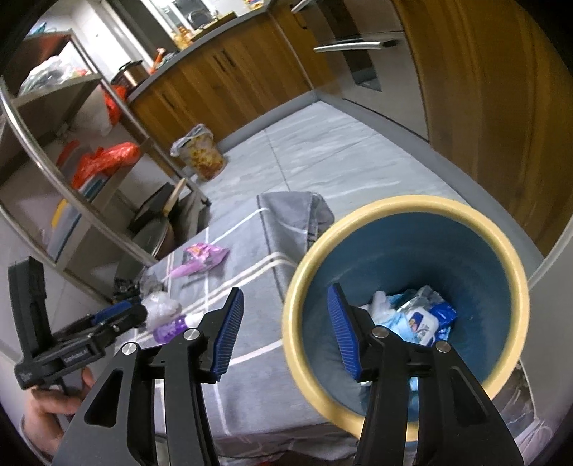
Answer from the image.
[request] Distance of pixel column 171, row 277 from the lens?
A. 0.23 m B. 0.43 m
[reply] B
[request] What depth does the camera see pixel column 335, row 170 at?
A. 0.42 m B. 0.76 m C. 0.23 m D. 1.38 m
[reply] B
[request] How far is pixel column 345, row 182 from where the picture was taken?
A. 0.32 m B. 0.70 m C. 0.47 m D. 0.21 m
[reply] B
[request] Pixel column 381, row 94 — depth?
A. 0.56 m B. 0.29 m
[reply] A
[request] Pixel column 382, row 406 is how far from the camera?
A. 0.02 m B. 0.08 m C. 0.01 m D. 0.04 m
[reply] D
